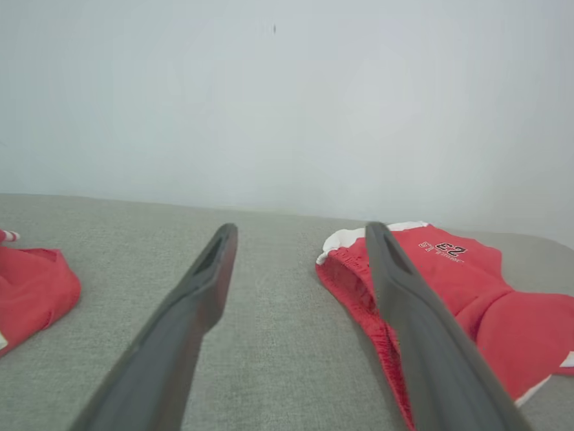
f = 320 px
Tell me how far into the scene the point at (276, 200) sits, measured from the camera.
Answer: 24.6 inches
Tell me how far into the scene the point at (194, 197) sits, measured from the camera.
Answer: 23.2 inches
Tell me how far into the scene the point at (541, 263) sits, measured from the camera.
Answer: 19.0 inches
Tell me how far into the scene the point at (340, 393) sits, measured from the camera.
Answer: 8.4 inches
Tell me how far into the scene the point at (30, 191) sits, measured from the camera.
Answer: 20.9 inches
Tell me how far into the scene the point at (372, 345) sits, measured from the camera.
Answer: 10.0 inches
